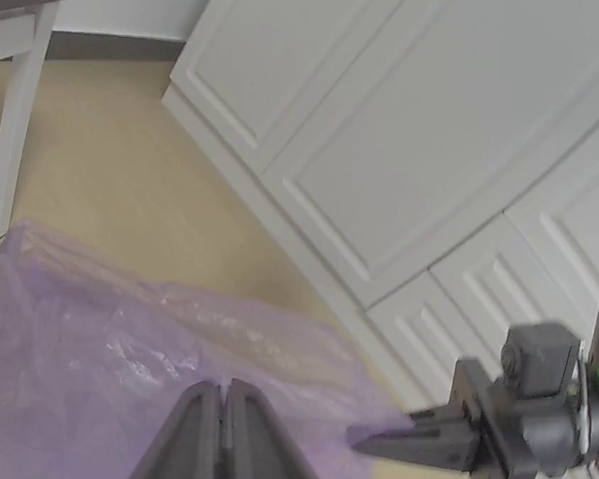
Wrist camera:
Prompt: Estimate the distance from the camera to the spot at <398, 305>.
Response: 82 cm.

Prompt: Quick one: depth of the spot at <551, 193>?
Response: 61 cm.

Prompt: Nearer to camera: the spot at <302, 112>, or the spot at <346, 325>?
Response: The spot at <302, 112>.

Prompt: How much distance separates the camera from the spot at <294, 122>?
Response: 79 cm.

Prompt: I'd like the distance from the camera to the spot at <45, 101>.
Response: 68 cm.

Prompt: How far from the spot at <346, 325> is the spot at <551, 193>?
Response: 53 cm.

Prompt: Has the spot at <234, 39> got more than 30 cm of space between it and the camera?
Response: Yes.

